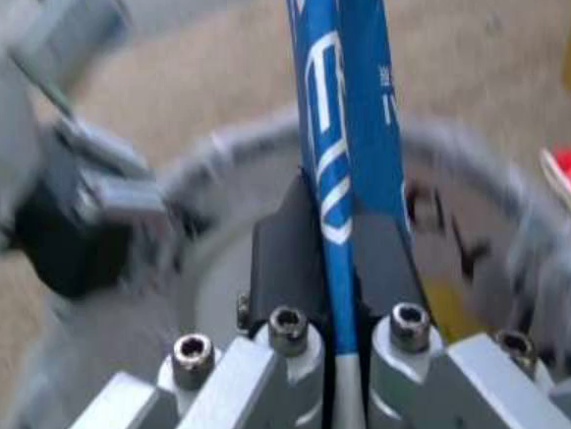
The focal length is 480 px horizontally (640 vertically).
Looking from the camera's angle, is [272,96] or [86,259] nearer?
[86,259]

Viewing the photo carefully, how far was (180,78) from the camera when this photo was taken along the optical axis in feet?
2.870

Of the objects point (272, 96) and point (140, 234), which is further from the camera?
point (272, 96)

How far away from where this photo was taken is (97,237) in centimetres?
17.2

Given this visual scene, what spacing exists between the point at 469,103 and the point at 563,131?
0.127m

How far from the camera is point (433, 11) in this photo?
87.0 cm

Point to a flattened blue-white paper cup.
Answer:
[339, 90]

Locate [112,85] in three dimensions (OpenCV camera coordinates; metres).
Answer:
(-0.331, -0.186, 0.898)

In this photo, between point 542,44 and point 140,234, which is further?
point 542,44

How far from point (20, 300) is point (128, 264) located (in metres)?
0.496

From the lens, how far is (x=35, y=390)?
178 millimetres

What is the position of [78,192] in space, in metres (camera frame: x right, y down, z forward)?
(-0.074, -0.006, 0.169)

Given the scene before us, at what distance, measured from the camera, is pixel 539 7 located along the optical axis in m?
0.827

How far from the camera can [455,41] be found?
80.3cm

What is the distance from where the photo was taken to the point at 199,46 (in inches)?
36.65

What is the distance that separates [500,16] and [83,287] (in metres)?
0.842

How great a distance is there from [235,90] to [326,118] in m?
0.725

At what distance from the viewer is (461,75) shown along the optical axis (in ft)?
2.455
